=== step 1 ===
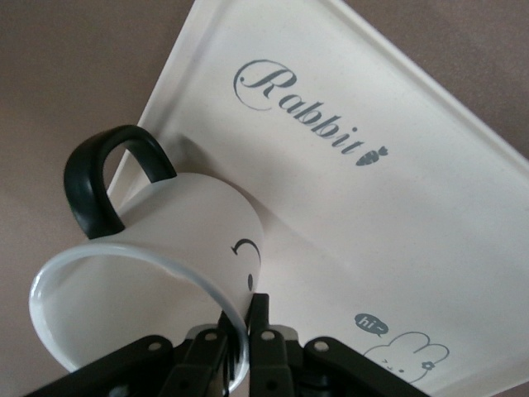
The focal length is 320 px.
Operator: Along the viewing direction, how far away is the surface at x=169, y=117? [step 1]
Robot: about 6.8 inches
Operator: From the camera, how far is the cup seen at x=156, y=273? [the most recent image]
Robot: about 7.8 inches
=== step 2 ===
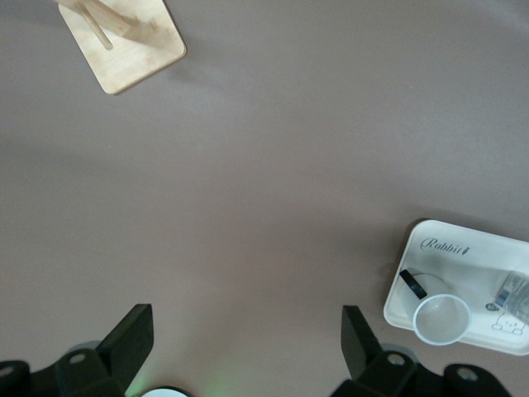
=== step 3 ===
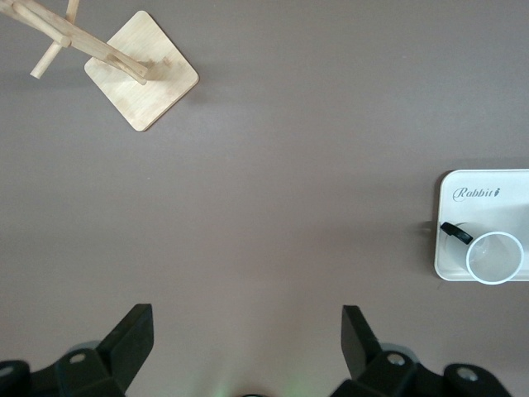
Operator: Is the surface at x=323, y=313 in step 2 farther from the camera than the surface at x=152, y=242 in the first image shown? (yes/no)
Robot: yes
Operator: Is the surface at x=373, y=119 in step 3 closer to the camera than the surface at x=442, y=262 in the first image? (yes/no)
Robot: no
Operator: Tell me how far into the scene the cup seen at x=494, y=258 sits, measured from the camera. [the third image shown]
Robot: about 23.0 inches
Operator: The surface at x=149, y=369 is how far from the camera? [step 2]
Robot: about 26.8 inches
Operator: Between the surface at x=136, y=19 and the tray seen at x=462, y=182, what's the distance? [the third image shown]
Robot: about 26.9 inches
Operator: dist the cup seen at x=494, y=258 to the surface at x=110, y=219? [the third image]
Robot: about 29.5 inches
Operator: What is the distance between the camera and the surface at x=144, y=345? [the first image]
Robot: about 4.3 inches
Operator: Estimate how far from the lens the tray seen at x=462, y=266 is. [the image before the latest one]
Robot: about 23.2 inches
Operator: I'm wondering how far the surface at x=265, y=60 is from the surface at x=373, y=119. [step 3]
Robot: about 9.0 inches
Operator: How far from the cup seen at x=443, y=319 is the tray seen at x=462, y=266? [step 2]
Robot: about 4.1 inches
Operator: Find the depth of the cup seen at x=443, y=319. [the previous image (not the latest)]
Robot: about 22.3 inches
